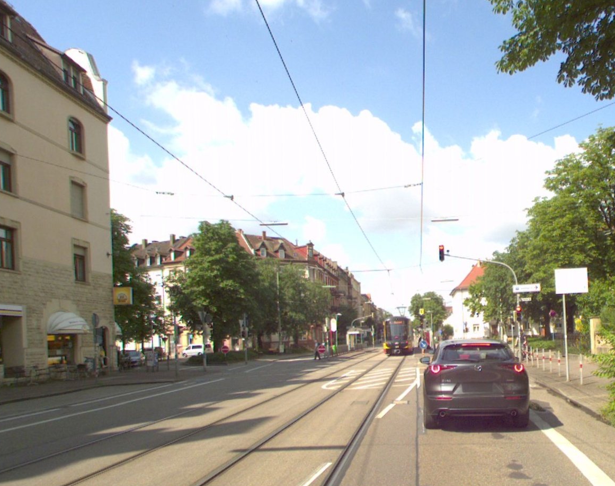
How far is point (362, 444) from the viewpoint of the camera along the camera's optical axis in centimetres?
702

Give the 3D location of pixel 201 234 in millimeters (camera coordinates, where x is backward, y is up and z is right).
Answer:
(-52097, 459, -8889)

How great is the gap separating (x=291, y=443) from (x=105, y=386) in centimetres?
2004

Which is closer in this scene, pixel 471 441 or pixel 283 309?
pixel 471 441

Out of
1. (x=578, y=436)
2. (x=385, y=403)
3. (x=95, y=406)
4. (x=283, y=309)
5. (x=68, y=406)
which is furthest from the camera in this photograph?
(x=283, y=309)

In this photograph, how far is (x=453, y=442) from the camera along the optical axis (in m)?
7.25

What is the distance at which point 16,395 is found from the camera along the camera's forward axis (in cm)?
2158

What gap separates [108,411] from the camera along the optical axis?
15.5m

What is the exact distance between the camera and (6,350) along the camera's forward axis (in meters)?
27.4

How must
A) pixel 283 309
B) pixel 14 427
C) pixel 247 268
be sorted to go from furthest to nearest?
pixel 283 309
pixel 247 268
pixel 14 427

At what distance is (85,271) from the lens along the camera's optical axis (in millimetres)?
32907

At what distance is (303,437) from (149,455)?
2.12 m

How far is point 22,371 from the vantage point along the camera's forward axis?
27.0 metres

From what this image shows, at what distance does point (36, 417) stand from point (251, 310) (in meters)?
36.7

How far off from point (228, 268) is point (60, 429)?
1605 inches

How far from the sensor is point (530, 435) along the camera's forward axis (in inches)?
274

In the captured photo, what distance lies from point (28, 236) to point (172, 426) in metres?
21.3

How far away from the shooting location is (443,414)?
25.3 feet

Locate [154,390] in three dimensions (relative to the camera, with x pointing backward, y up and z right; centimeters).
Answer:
(-2247, -601, -587)

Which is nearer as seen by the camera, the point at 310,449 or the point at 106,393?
the point at 310,449

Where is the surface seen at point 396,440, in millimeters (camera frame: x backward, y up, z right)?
(-7364, -2907, 1335)

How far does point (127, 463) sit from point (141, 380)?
21567 mm

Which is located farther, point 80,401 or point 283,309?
point 283,309
